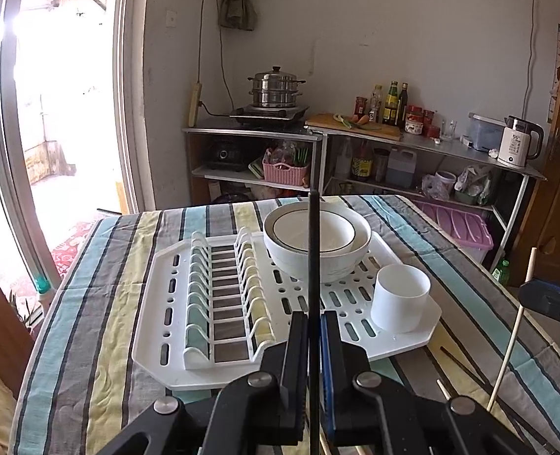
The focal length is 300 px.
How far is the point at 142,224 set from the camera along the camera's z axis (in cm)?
59.0

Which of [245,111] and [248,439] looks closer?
[248,439]

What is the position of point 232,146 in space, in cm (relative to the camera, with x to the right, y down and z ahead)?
(-26.8, -44.7, 162.3)

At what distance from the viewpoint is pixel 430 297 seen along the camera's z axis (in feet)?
1.246

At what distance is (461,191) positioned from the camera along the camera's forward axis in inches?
58.62

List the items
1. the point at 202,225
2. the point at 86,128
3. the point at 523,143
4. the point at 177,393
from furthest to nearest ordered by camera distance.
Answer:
1. the point at 86,128
2. the point at 523,143
3. the point at 202,225
4. the point at 177,393

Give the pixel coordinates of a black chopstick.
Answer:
[313, 252]

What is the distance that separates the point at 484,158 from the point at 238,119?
1223 millimetres

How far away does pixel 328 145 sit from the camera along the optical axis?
4.668 ft

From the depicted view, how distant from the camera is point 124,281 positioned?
438 millimetres

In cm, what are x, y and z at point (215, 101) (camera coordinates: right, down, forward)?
(-40.0, -74.9, 167.4)

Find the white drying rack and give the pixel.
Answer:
[172, 291]

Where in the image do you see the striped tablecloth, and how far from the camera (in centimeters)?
(88,340), 32.8 centimeters

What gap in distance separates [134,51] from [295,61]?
37.28 inches

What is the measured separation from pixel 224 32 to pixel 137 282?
1.761m

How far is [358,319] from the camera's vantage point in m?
0.371

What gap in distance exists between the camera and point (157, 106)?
127.5cm

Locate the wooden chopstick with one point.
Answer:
[514,331]

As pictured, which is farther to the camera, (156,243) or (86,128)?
(86,128)

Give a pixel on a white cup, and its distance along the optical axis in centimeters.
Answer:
(400, 298), 31.7 centimeters

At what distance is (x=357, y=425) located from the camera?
0.063 metres

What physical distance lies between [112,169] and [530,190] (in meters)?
2.190
